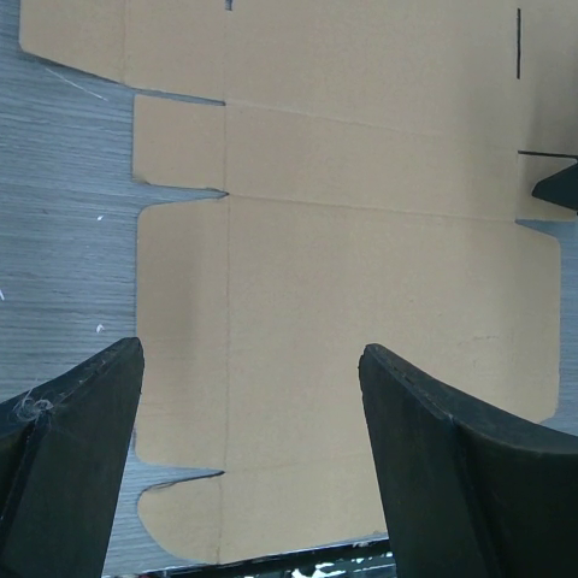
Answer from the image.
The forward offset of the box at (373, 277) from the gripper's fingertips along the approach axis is 14.5 cm.
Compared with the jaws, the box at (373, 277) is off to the right.
